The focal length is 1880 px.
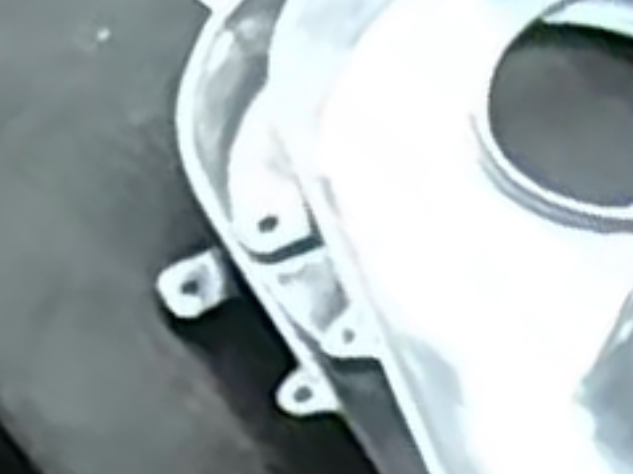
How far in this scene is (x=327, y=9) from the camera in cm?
45.7

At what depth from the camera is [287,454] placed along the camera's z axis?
0.42m

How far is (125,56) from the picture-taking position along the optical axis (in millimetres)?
518

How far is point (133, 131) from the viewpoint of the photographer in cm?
50.0

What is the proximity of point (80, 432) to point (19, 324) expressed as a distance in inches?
1.48

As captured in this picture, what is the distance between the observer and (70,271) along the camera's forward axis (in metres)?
0.47

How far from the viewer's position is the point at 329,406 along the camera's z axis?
0.39 metres

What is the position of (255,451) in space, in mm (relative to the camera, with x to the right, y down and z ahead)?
(-13, 48, 422)

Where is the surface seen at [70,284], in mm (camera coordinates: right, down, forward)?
(-59, 12, 468)

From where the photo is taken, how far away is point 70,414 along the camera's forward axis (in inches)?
17.31

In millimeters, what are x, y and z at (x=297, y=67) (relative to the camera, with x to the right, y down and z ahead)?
(-4, -40, 453)

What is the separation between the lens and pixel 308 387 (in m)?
0.39

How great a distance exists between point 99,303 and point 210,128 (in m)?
0.05

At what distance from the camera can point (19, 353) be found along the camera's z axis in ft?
1.49
